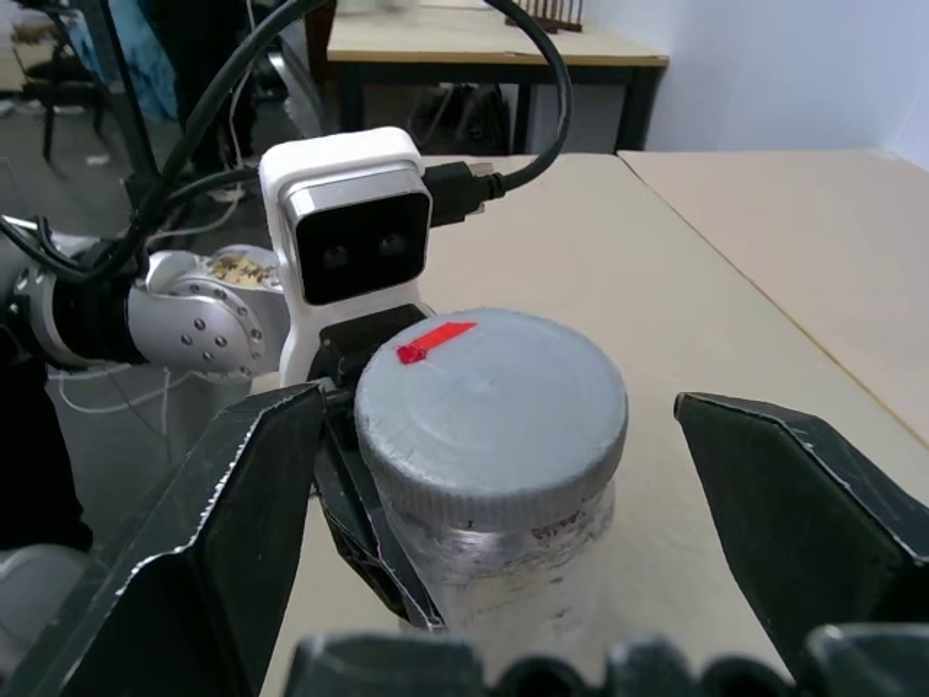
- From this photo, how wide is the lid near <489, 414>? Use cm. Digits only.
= 4.9
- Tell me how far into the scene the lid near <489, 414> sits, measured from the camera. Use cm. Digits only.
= 10.4
